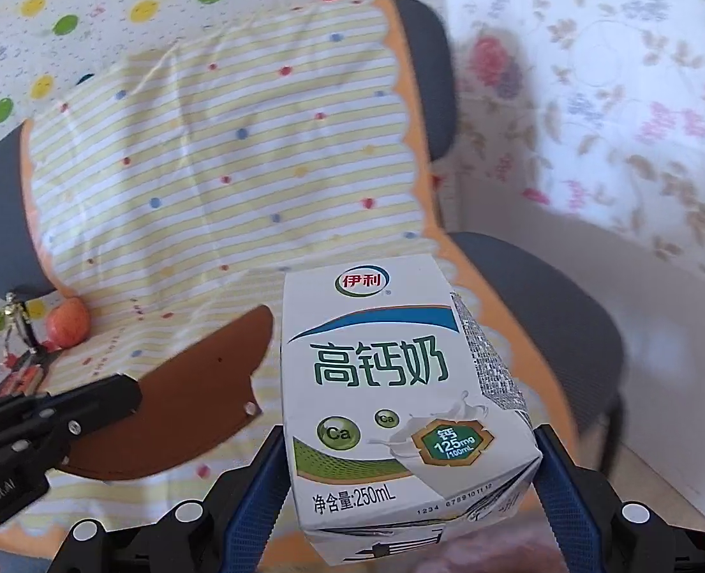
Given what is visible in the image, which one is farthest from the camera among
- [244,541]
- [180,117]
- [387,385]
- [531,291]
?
[180,117]

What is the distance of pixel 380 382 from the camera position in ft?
0.38

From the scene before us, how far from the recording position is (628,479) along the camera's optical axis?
21.71 inches

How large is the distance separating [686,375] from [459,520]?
2.018 ft

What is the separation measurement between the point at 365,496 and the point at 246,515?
0.095 ft

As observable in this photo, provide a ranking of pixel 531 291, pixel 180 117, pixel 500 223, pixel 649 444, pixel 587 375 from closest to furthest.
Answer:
pixel 587 375, pixel 531 291, pixel 180 117, pixel 649 444, pixel 500 223

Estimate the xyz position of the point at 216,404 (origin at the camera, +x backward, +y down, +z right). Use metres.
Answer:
(-0.188, 0.058, -0.071)

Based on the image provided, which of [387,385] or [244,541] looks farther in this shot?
[387,385]

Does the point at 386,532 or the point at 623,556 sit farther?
the point at 386,532

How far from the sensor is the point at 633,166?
45.4cm

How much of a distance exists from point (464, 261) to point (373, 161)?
181 millimetres

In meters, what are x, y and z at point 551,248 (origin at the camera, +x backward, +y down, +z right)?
(-0.687, -0.082, 0.378)

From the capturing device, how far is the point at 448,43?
45.9cm

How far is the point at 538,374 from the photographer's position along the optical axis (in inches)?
10.13

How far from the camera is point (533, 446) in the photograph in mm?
89

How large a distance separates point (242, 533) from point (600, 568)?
0.07 m

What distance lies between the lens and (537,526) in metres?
0.32

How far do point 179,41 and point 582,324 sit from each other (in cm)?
59.8

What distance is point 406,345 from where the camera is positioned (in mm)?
127

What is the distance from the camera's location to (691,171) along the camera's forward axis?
0.36 metres

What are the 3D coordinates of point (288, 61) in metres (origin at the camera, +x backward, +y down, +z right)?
(-0.447, -0.292, -0.092)

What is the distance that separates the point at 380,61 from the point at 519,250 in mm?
300

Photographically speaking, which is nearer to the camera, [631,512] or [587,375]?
[631,512]
